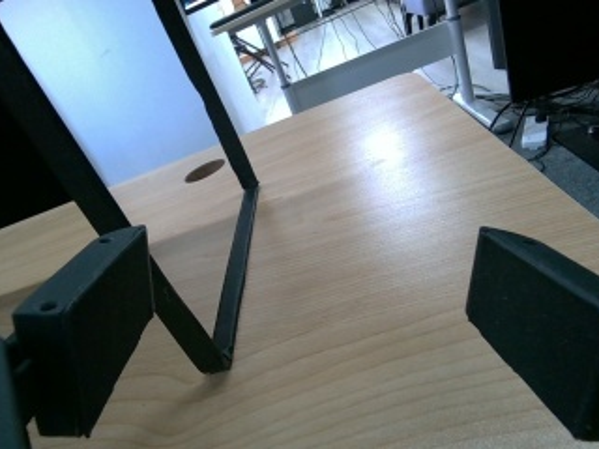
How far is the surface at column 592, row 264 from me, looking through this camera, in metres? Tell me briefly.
The surface at column 592, row 264 has a depth from the camera of 0.166 metres.

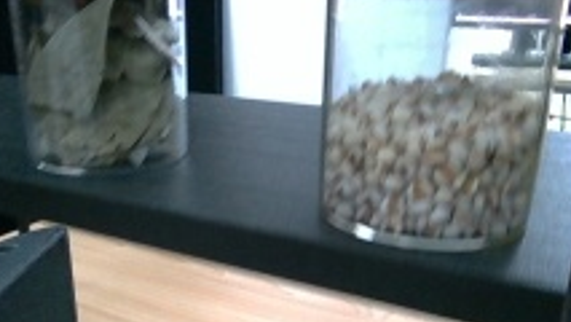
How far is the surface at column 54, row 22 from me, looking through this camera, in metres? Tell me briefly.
The surface at column 54, row 22 has a depth from the camera of 0.208 metres.

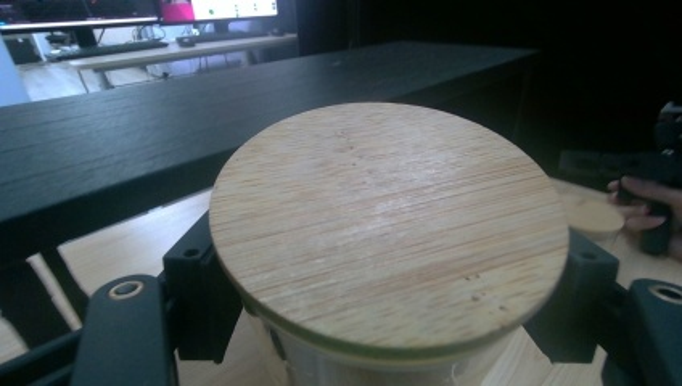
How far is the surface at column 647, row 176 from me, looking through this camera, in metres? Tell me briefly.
The surface at column 647, row 176 has a depth from the camera of 0.380 metres.

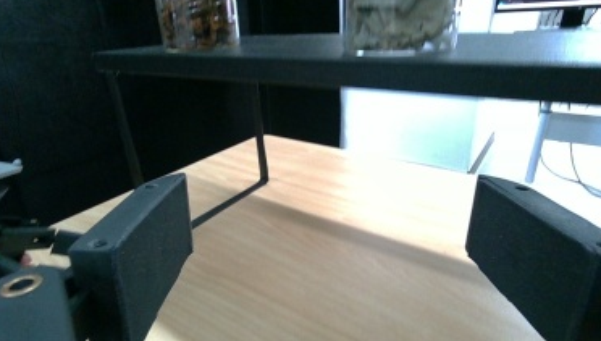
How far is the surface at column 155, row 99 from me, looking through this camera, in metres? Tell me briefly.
The surface at column 155, row 99 has a depth from the camera of 1.322 metres.

